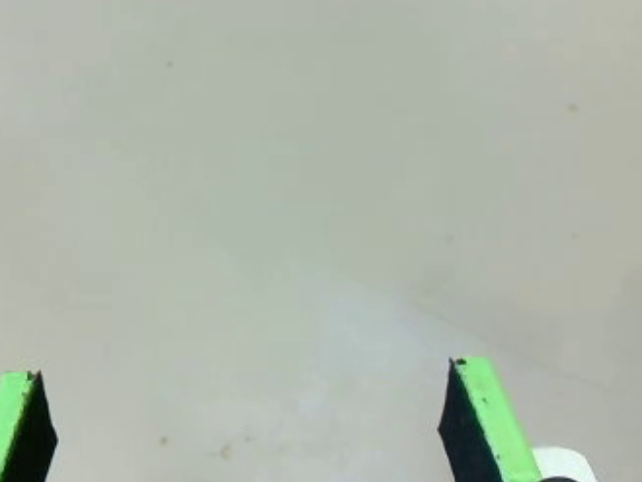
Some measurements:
Guess how far pixel x=492, y=182 is from the lens.
(A) 30 cm
(B) 16 cm

(A)

distance camera pixel x=449, y=77
(A) 32 cm
(B) 20 cm

(A)

How far off is pixel x=463, y=258 from whoever took this picture?
(A) 29 cm
(B) 61 cm
(C) 42 cm

(A)

What's the 3D distance pixel x=531, y=266 to pixel x=463, y=120?
(A) 5 cm
(B) 7 cm

(B)

